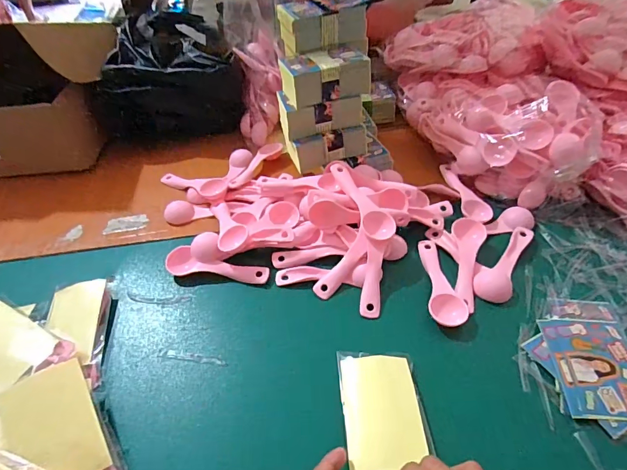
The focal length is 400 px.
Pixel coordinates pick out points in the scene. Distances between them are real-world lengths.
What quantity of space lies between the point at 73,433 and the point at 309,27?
458 millimetres

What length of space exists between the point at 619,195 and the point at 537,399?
0.920 ft

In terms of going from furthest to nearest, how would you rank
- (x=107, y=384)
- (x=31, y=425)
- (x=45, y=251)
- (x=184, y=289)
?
(x=45, y=251)
(x=184, y=289)
(x=107, y=384)
(x=31, y=425)

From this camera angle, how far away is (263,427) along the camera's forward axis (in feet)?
1.166

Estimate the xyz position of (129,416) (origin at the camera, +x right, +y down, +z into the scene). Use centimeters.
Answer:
(-15.5, 15.3, 33.7)

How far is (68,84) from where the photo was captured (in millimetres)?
528

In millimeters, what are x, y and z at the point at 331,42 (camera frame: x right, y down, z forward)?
(22, -231, 480)

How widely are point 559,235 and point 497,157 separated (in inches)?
4.56

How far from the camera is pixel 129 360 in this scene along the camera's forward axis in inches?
14.61

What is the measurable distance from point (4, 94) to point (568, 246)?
2.314 feet

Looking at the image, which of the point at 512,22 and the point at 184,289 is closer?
the point at 184,289

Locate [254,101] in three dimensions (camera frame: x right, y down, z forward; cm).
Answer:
(-8.7, -19.8, 59.0)

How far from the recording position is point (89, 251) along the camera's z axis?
476mm

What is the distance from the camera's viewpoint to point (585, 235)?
1.522 feet

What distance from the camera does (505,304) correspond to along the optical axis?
40.6cm

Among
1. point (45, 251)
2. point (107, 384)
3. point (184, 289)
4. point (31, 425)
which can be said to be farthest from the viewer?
point (45, 251)

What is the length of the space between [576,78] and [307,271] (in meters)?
0.456

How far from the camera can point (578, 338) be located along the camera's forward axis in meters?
0.366

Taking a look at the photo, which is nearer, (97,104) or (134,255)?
(134,255)

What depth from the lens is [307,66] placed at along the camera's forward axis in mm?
439

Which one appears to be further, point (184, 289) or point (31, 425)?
point (184, 289)

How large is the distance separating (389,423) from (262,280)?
0.190 m

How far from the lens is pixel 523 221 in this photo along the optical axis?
0.470 m
